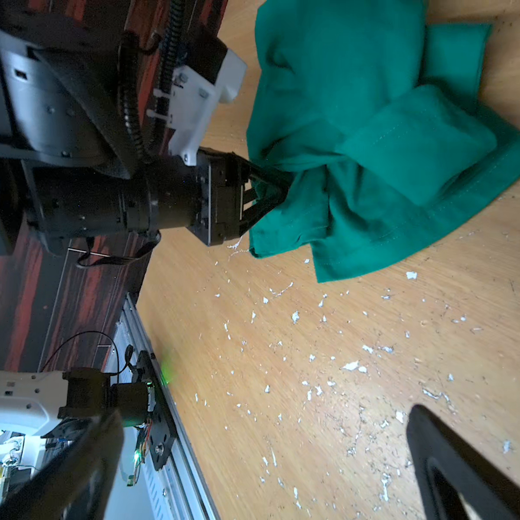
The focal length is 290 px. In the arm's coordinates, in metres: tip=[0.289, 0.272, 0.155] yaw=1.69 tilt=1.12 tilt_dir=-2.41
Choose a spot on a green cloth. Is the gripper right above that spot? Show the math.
Green cloth: pixel (372, 127)
Going straight down, the gripper lands at: (431, 397)
Gap right in the image ≈ 0.013 m (measured parallel to the ground, though from here the point appears left of the landing spot)
Gap up in the image ≈ 0.162 m
Image right, in the arm's axes = (cos(yaw), sin(yaw)) = (cos(1.69), sin(1.69)) = (-0.119, 0.993)
Image up, in the arm's axes = (-sin(yaw), cos(yaw)) = (-0.993, -0.119)
Move = gap right × image right + gap up × image up = 0.013 × (-0.119, 0.993) + 0.162 × (-0.993, -0.119) = (-0.162, -0.006) m
Goal = tip + move = (0.289, 0.272) + (-0.162, -0.006) = (0.127, 0.266) m
Length of the move = √((-0.162)² + (-0.006)²) = 0.162 m
Lined up (within 0.02 m)? 0.162 ≥ 0.02, so no
